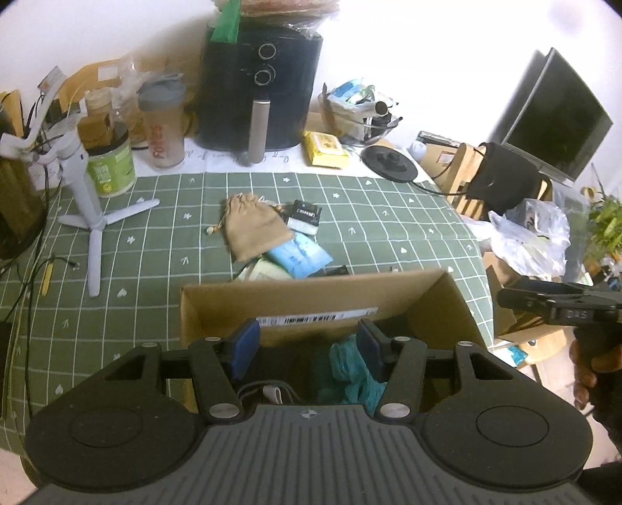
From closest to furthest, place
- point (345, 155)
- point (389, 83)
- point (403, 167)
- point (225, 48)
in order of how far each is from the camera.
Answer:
point (225, 48)
point (345, 155)
point (403, 167)
point (389, 83)

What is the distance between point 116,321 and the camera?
0.329 metres

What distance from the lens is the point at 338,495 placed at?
3.7 cm

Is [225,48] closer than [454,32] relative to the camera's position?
Yes

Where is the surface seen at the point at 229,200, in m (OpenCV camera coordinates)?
(-0.137, -0.101, 0.482)

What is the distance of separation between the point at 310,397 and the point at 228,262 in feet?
0.783

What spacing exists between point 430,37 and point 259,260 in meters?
0.954

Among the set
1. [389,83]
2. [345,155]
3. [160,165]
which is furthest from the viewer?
[389,83]

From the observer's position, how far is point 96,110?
338 millimetres

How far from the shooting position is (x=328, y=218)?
536mm

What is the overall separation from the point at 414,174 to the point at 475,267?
28.9 centimetres

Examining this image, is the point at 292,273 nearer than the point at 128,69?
Yes

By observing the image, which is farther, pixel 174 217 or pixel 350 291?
pixel 174 217

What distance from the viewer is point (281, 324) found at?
0.907 ft

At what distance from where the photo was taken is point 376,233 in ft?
1.762

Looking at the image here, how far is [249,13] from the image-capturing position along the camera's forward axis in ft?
1.111

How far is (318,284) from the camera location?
24.2 centimetres

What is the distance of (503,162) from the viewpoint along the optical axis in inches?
25.83

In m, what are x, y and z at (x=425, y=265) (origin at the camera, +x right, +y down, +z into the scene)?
(0.223, 0.013, 0.518)

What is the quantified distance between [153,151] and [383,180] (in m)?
0.518

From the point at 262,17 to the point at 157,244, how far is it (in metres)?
0.426

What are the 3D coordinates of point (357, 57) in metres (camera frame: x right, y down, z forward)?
(0.160, -0.661, 0.772)

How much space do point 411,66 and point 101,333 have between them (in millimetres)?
1128
